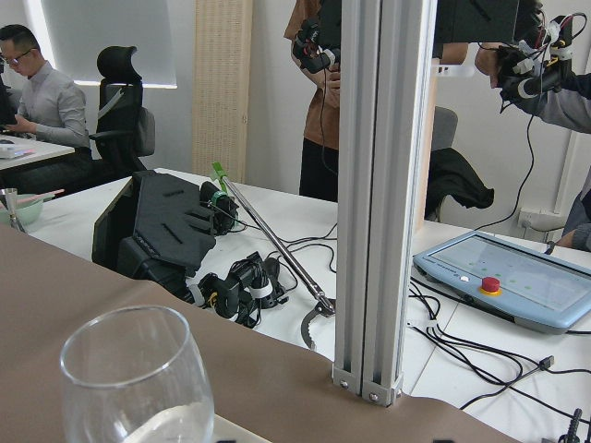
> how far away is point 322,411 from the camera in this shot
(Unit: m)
Roughly 0.415 meters.
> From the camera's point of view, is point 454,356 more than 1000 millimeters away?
No.
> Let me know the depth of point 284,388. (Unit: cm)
Roughly 44.4 centimeters.
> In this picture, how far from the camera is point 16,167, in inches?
Roughly 72.8 inches.
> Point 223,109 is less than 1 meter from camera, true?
No.
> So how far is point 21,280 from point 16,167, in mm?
Roughly 1457 millimeters.
